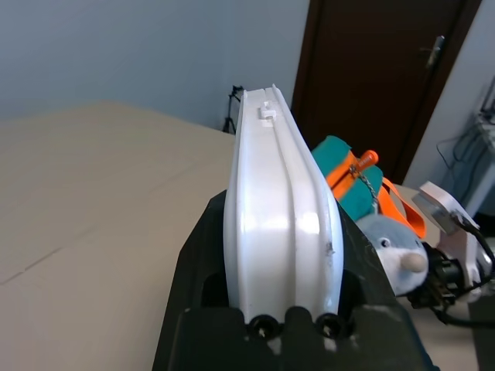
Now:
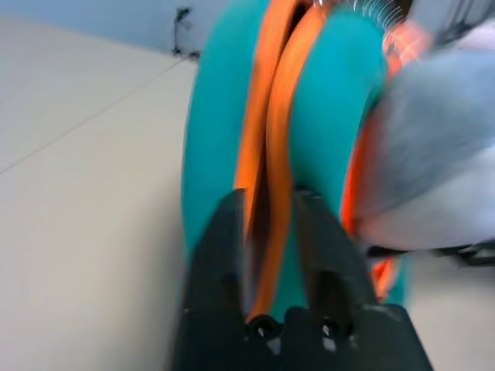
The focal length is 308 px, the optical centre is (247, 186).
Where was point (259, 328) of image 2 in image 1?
on the gripper
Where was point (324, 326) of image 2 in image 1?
on the gripper
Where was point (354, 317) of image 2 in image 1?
on the gripper
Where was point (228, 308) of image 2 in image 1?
on the gripper
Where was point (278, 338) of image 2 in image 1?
on the gripper
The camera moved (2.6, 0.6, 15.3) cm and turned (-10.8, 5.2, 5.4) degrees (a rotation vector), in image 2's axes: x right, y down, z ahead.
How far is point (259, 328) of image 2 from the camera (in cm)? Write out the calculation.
Same point in image 1: it moves with the camera, so can't triangulate
Depth: about 6.5 cm
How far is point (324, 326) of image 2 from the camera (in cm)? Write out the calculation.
Same point in image 1: it moves with the camera, so can't triangulate
Depth: about 6.6 cm
